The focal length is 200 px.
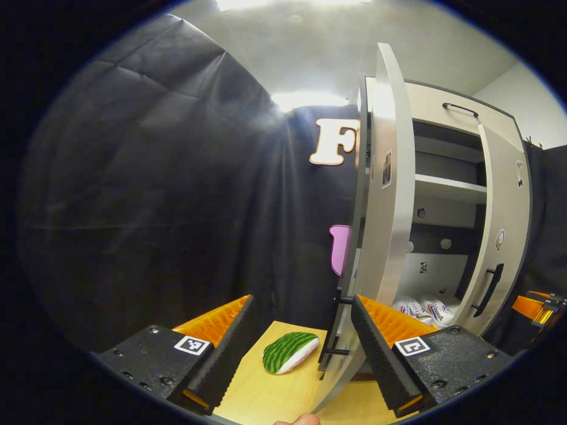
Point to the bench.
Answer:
[263, 392]

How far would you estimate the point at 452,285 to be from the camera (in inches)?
19.14

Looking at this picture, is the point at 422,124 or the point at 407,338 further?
the point at 422,124

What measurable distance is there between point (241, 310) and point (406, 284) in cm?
66.9

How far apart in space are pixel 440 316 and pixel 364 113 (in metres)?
0.625

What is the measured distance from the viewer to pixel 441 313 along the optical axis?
12.55 inches

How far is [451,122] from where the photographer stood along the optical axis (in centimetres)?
28.0

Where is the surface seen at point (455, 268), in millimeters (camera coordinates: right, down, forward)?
(642, 246, 485)

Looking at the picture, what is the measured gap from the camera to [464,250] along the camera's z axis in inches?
18.58

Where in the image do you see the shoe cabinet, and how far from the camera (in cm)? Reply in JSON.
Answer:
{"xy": [450, 175], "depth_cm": 48.1}

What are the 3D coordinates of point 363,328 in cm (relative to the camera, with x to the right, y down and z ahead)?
(5.0, 8.6, 9.6)

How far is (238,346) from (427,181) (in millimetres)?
445

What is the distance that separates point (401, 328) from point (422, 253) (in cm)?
61.6

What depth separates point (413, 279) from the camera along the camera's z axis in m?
0.538

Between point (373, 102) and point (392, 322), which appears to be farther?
point (373, 102)

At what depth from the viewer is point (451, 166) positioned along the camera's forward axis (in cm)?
47.6

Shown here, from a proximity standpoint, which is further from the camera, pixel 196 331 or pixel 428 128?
pixel 428 128

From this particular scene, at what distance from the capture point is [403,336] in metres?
0.069

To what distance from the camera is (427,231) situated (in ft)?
1.710
